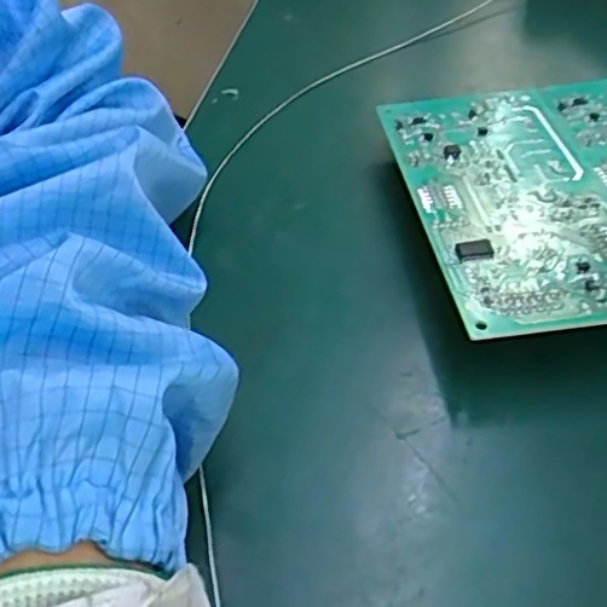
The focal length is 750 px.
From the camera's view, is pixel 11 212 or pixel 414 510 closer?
pixel 11 212

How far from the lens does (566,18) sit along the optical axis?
44.6cm

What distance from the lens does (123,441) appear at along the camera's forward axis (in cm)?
17.0

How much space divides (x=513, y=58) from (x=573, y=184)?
0.164m

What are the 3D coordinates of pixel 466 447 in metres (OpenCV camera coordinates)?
(0.054, 0.047, 0.262)

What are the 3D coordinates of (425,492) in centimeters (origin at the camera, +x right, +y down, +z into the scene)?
(3.9, 6.0, 25.6)

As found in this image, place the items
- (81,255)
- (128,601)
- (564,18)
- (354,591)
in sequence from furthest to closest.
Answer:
1. (564,18)
2. (354,591)
3. (81,255)
4. (128,601)

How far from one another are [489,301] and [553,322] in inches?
0.86

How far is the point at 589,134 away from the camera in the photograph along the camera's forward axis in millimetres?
332

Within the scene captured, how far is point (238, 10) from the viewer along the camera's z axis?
1082 millimetres

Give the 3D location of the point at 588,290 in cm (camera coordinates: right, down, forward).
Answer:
(9.9, -0.5, 27.0)

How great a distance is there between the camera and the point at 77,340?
19.2 cm

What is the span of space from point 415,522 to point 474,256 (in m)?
0.095

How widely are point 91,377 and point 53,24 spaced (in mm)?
140

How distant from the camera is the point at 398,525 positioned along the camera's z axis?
0.821 feet

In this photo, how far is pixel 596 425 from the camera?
26.7 cm

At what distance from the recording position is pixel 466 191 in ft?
1.008

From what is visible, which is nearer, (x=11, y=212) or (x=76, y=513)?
(x=76, y=513)

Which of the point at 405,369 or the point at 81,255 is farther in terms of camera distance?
the point at 405,369

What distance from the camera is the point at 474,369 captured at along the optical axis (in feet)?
0.874

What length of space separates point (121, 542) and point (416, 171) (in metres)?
0.204

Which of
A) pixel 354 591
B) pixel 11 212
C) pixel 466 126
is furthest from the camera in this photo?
pixel 466 126
